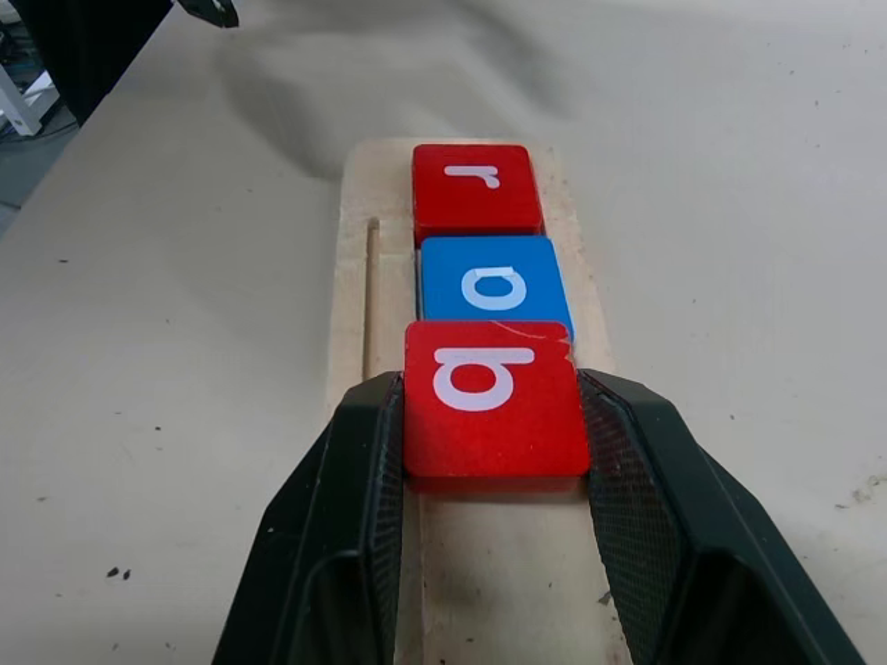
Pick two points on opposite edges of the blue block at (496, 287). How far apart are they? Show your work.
Real size ~ 3.0 cm
Opposite edges: (422, 287), (563, 287)
Size in pixels = 563 - 422 = 141 px
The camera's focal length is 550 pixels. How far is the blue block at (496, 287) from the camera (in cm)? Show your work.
Distance = focal length * real size / size in pixels = 550 * 3.0 / 141 = 11.7 cm
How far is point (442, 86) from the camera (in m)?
0.18
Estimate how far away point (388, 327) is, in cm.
11.8
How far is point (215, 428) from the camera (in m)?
0.11
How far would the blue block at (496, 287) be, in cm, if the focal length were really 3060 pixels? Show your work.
Distance = focal length * real size / size in pixels = 3060 * 3.0 / 141 = 65.1 cm
